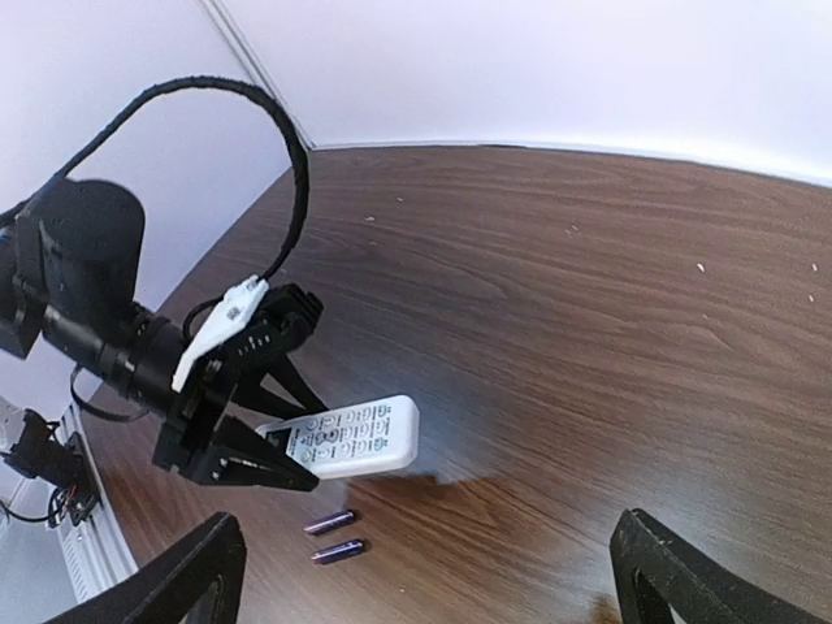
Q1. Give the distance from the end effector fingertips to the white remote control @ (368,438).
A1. 171 millimetres

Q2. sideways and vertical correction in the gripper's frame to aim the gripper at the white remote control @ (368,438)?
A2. 35 millimetres left / 88 millimetres down

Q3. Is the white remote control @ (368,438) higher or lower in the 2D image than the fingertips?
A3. higher

